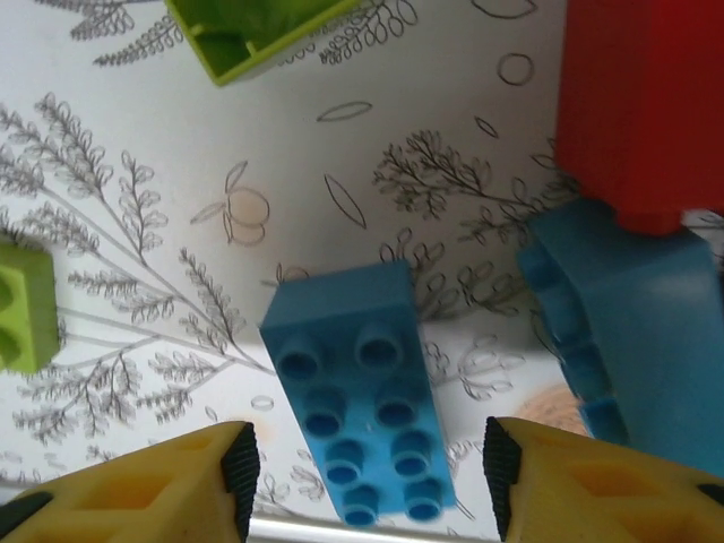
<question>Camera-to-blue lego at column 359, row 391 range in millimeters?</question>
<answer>93 millimeters</answer>
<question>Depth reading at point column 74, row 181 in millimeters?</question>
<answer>97 millimeters</answer>
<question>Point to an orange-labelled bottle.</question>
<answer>I don't see any orange-labelled bottle in this image.</answer>
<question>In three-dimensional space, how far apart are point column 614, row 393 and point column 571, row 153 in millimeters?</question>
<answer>44 millimeters</answer>
